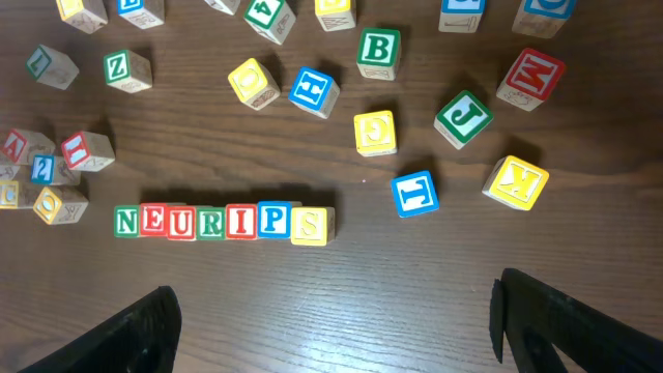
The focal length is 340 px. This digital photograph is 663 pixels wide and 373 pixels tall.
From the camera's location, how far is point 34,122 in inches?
15.44

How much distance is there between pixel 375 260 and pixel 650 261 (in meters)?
0.197

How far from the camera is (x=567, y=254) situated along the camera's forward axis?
0.252 meters

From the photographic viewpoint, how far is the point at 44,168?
34.5cm

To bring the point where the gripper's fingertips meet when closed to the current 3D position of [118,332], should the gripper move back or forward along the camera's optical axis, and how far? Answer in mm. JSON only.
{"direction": "back", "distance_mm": 24}

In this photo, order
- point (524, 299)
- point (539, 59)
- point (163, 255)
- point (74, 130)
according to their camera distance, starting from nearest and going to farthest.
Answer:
point (524, 299) → point (539, 59) → point (163, 255) → point (74, 130)

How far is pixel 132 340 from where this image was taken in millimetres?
75

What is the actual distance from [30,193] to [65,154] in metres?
0.076

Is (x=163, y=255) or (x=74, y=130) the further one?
(x=74, y=130)

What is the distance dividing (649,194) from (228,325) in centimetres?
36.0

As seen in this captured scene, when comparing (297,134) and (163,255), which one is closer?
(297,134)

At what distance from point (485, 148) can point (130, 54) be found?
342mm

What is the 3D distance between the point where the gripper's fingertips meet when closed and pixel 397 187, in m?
0.172

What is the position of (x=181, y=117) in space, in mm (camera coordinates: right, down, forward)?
(-149, -69, 342)

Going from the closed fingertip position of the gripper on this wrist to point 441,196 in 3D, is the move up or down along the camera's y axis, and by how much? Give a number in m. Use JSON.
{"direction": "up", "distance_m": 0.025}

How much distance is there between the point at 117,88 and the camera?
0.364 meters

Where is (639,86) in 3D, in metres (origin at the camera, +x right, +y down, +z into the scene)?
(0.229, -0.072, 0.245)

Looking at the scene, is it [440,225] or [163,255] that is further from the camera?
[163,255]

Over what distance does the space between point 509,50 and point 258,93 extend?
0.209m

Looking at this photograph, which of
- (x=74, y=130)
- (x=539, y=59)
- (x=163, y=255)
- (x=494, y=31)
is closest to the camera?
(x=539, y=59)

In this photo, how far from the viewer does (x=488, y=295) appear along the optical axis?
26.4 centimetres

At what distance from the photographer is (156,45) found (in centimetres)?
35.3

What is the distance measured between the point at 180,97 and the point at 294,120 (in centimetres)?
12.8

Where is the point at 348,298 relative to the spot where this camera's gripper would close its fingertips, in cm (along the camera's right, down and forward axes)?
(1.8, 6.4, 19.6)

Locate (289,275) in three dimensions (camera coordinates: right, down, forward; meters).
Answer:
(-0.035, 0.082, 0.306)

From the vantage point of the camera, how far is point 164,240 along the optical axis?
341mm

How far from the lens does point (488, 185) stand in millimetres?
250
